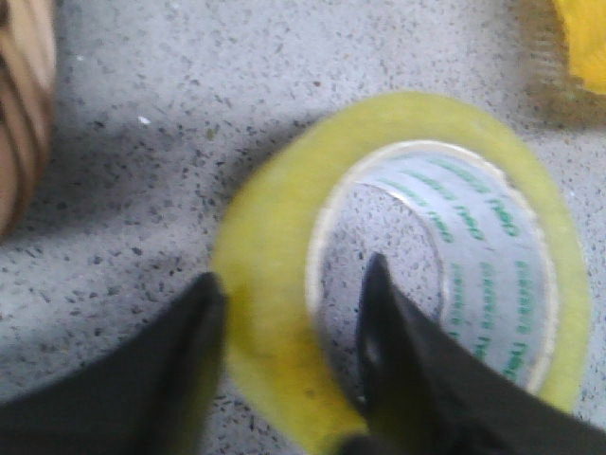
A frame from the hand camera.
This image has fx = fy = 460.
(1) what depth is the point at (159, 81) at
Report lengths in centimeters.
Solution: The point at (159, 81) sits about 15.1 cm away.
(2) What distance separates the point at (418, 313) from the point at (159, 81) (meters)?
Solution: My estimate is 0.109 m.
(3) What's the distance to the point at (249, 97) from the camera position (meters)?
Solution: Around 0.163 m.
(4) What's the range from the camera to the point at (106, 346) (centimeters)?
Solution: I'd say 13.4 cm.
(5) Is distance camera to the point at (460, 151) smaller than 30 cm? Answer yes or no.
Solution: yes
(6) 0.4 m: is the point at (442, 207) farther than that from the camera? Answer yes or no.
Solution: no
